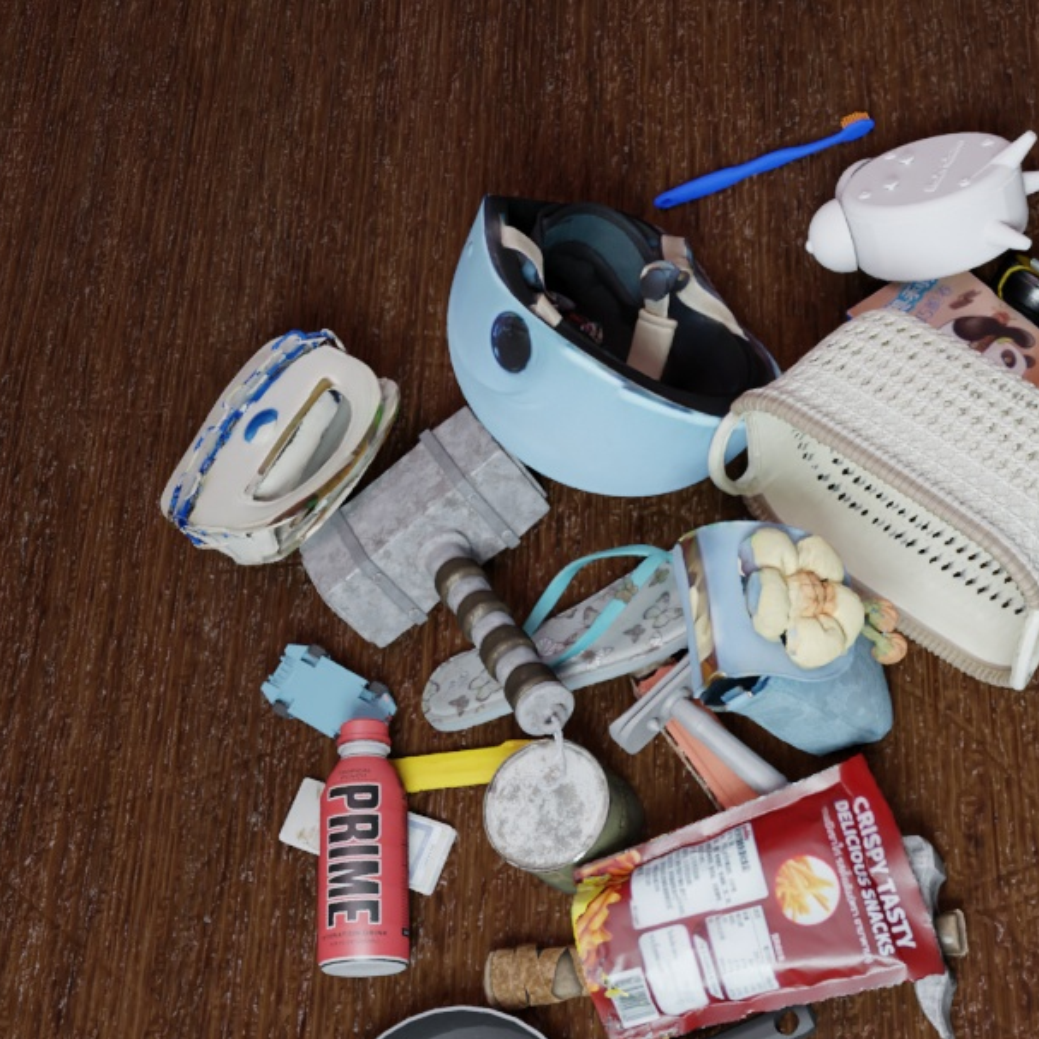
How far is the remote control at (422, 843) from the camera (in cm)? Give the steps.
Edges: (290, 807), (446, 863)
Actual size across the view ≈ 12.1 cm
Apparent size = √((446 − 290)² + (863 − 807)²) = 166 px
Focal length ≈ 1570 px
Depth = focal length × actual size ÷ apparent size = 1570 × 12.1 ÷ 166 = 114.4 cm
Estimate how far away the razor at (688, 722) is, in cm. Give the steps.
Edges: (642, 680), (741, 802)
Actual size across the view ≈ 10.2 cm
Apparent size = √((741 − 642)² + (802 − 680)²) = 157 px
Depth = focal length × actual size ÷ apparent size = 1570 × 10.2 ÷ 157 = 102.0 cm
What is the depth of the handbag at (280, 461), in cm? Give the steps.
Edges: (342, 343), (192, 543)
Actual size across the view ≈ 19.5 cm
Apparent size = √((342 − 192)² + (543 − 343)²) = 250 px
Depth = focal length × actual size ÷ apparent size = 1570 × 19.5 ÷ 250 = 122.5 cm
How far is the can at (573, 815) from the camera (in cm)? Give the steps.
Edges: (503, 859), (615, 773)
Actual size across the view ≈ 9.5 cm
Apparent size = √((615 − 503)² + (859 − 773)²) = 141 px
Depth = focal length × actual size ÷ apparent size = 1570 × 9.5 ÷ 141 = 105.8 cm
